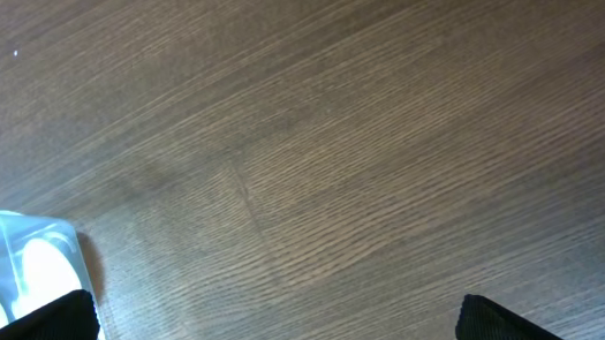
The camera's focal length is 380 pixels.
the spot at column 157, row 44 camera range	29 centimeters
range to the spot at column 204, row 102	28 centimeters
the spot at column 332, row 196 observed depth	25 centimeters
